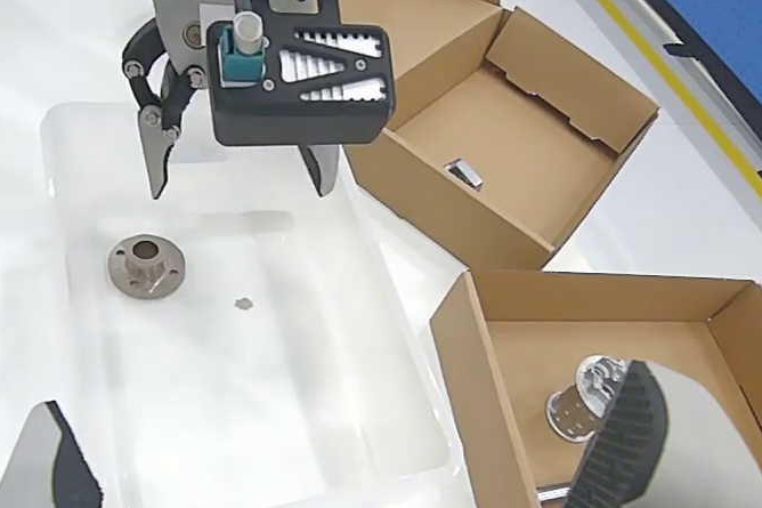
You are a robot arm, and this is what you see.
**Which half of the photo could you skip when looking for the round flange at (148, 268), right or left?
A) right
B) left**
A) right

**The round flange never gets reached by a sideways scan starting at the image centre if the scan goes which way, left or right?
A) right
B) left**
A) right

